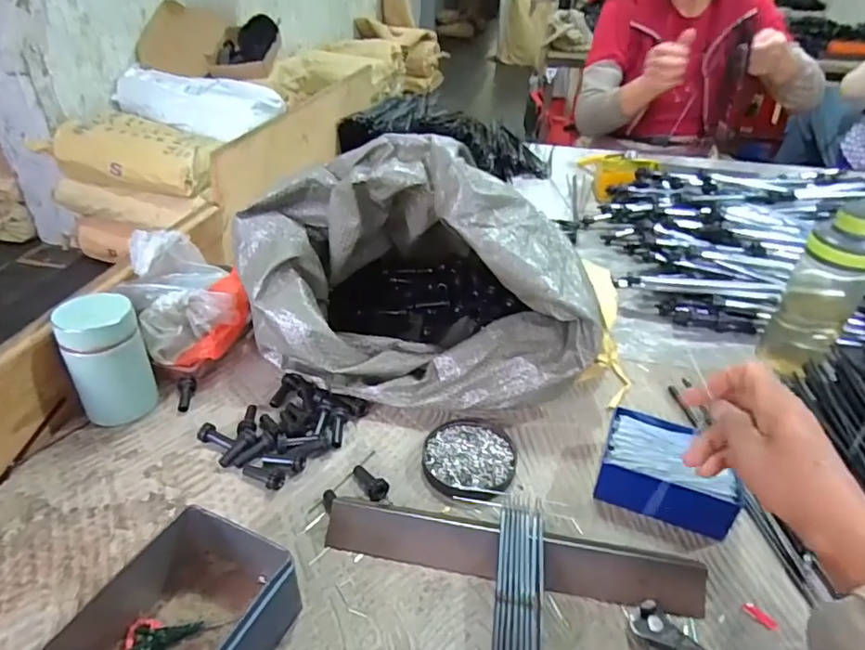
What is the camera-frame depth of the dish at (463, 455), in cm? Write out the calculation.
Edges: (421, 460), (517, 460)
Actual span across the view ≈ 8.7 cm
Span in the image = 517 - 421 = 96 px
Focal length ≈ 550 px
Distance = focal length × actual span / span in the image = 550 × 8.7 / 96 = 49.8 cm
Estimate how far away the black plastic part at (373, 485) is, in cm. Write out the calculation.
Edges: (352, 473), (387, 494)
Actual span across the view ≈ 3.6 cm
Span in the image = √((387 - 352)² + (494 - 473)²) = 41 px
Distance = focal length × actual span / span in the image = 550 × 3.6 / 41 = 48.3 cm
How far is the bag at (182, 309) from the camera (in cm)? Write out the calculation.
Edges: (181, 233), (181, 371)
Actual span across the view ≈ 15.2 cm
Span in the image = 371 - 233 = 138 px
Distance = focal length × actual span / span in the image = 550 × 15.2 / 138 = 60.6 cm
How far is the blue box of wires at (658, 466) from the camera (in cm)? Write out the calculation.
Edges: (604, 450), (742, 497)
Actual span across the view ≈ 12.7 cm
Span in the image = √((742 - 604)² + (497 - 450)²) = 146 px
Distance = focal length × actual span / span in the image = 550 × 12.7 / 146 = 47.8 cm
